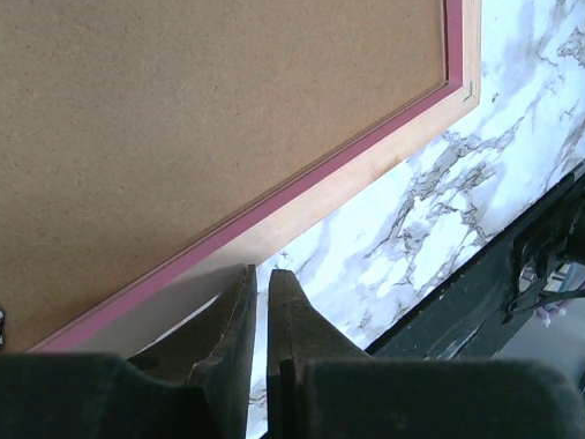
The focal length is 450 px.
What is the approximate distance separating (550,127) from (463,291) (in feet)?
0.453

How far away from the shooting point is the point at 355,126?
0.176m

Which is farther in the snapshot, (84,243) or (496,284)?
(496,284)

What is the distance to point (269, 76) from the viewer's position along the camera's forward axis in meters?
0.142

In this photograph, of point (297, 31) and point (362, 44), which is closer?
point (297, 31)

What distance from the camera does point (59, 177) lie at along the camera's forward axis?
0.110 metres

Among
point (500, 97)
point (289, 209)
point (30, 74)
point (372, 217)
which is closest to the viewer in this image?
point (30, 74)

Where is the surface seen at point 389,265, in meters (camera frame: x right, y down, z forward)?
(0.052, 0.025, 0.245)

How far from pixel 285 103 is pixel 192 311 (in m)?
0.074

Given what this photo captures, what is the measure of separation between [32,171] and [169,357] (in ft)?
0.199

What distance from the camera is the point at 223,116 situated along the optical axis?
135mm

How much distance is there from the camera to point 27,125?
10.2 centimetres

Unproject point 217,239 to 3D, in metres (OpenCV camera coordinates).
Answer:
(-0.024, 0.007, 0.145)

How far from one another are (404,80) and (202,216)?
10.3 centimetres

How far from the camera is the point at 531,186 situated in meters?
0.344

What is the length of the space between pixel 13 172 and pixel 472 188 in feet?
0.823

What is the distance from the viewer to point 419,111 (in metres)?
0.193

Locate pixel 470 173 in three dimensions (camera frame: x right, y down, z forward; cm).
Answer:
(10.7, -2.7, 27.3)

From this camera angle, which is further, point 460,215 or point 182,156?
point 460,215

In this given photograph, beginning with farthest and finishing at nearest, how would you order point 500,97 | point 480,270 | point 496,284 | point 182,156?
point 496,284, point 480,270, point 500,97, point 182,156

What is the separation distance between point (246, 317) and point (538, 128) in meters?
0.290

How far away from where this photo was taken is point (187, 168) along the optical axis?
0.435ft

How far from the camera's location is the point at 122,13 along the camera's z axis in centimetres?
10.8
